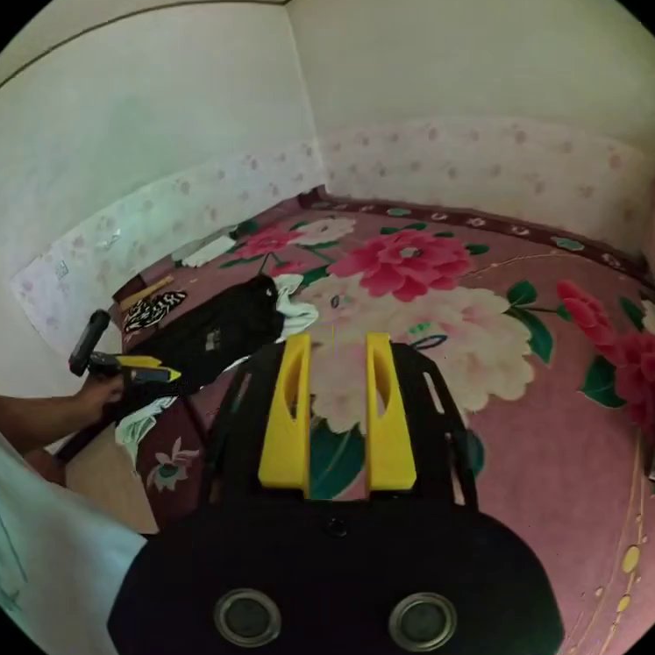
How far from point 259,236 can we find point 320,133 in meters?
1.322

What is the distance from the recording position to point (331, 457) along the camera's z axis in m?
0.436

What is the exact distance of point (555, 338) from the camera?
0.525 meters

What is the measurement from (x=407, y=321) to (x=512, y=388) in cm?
35.5

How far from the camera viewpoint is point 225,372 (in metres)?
0.670

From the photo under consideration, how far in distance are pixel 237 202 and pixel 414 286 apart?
1772mm

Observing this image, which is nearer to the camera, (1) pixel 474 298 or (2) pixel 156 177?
(1) pixel 474 298

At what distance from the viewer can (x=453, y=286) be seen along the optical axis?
2.665ft

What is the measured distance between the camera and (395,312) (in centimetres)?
75.7

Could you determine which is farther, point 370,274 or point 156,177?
point 156,177

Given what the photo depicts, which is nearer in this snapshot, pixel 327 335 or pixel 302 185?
pixel 327 335

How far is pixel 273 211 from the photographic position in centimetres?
208.6

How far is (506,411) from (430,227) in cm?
121.5

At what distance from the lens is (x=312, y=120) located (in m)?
1.964

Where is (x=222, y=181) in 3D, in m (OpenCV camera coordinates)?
(-0.882, -1.220, 1.740)

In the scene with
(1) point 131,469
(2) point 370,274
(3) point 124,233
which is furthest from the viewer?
(3) point 124,233

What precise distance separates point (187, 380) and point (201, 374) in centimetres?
4.6

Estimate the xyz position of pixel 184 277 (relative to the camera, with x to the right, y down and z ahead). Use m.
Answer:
(-0.951, -0.336, 1.461)

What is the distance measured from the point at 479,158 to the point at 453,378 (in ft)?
5.435

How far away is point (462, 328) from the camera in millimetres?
641

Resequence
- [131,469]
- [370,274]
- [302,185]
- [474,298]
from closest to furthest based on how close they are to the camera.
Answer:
[131,469] < [474,298] < [370,274] < [302,185]

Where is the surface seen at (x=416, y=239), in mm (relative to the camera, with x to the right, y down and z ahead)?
(468, -469, 1207)

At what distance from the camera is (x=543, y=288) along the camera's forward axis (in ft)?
2.292
